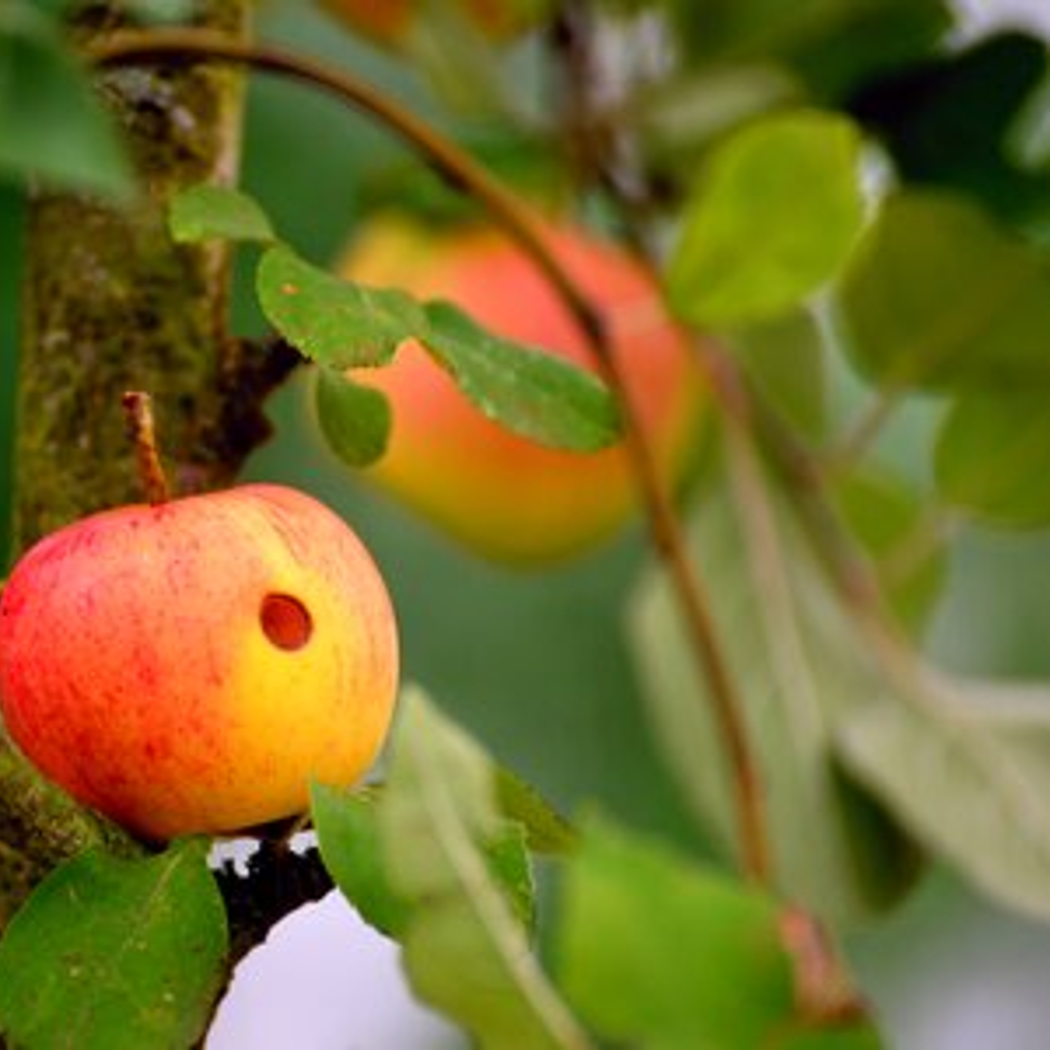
[request] What's farther from the viewpoint: the apple stem at (145, 446) or the thin twig at (589, 330)?
[reply] It's the thin twig.
